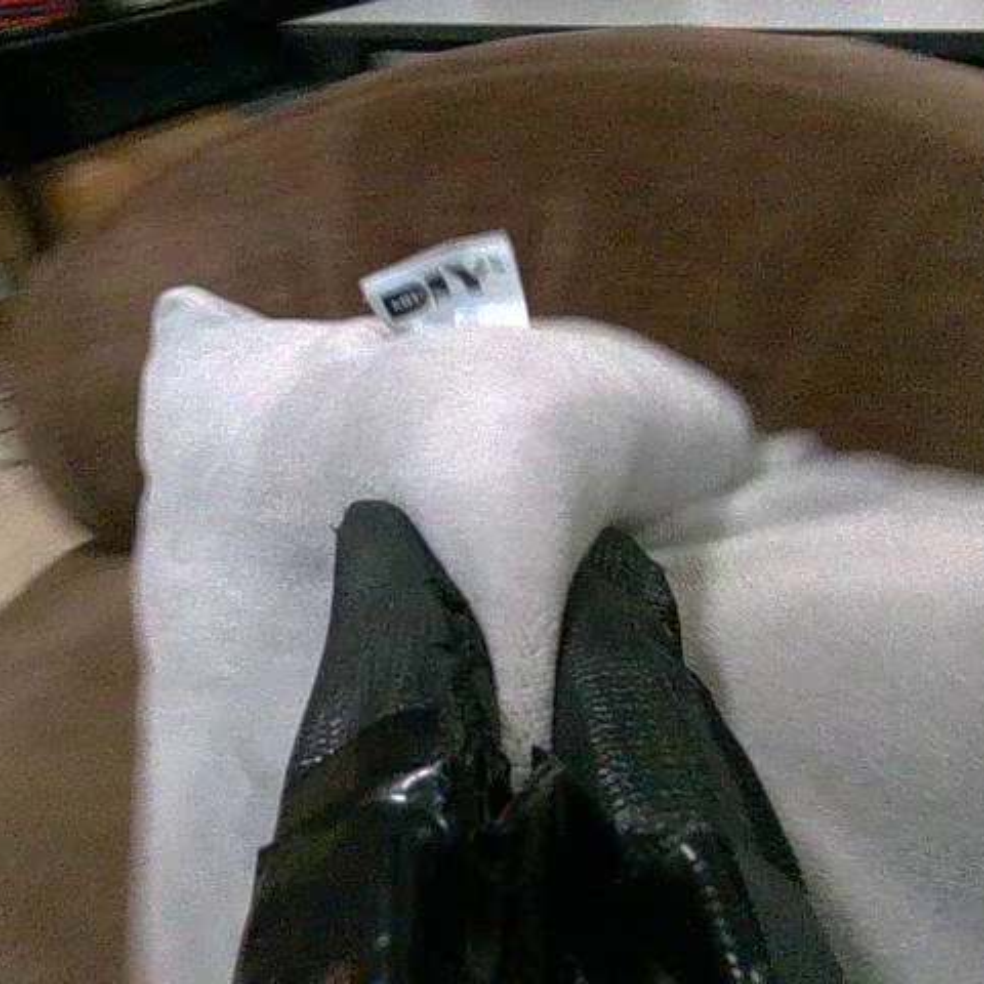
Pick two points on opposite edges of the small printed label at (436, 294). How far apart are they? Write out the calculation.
Real size: about 11.9 cm
Opposite edges: (372, 308), (518, 277)
Size in the image = sqrt((518 - 372)^2 + (308 - 277)^2) = 149 px
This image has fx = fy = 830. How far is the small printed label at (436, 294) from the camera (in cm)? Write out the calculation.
Distance = focal length * real size / size in the image = 830 * 11.9 / 149 = 66.3 cm
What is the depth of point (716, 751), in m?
0.06
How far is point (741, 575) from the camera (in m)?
0.09
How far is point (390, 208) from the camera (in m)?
0.68
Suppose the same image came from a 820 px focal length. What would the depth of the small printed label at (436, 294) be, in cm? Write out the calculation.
Distance = focal length * real size / size in the image = 820 * 11.9 / 149 = 65.5 cm
